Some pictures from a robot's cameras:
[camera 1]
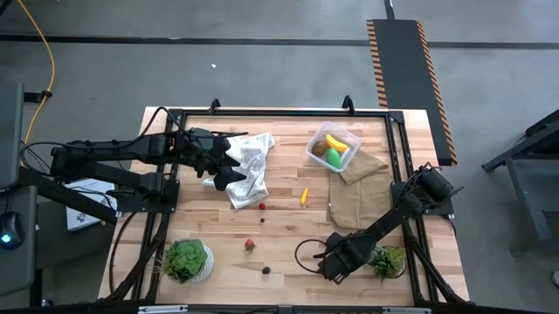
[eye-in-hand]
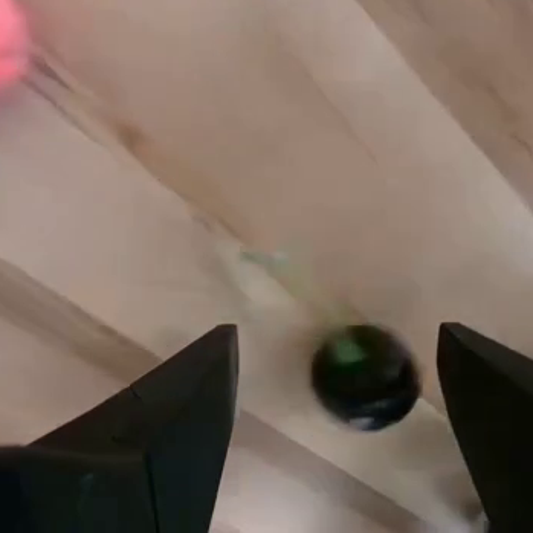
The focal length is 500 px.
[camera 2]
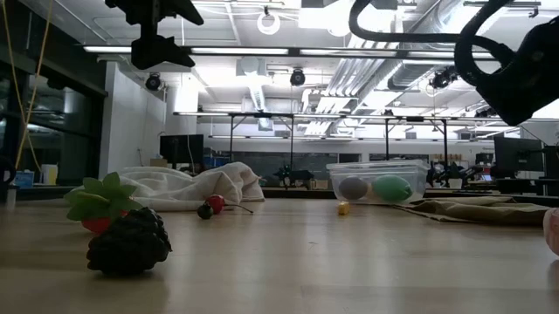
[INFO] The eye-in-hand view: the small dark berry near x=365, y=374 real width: 27 millimeters
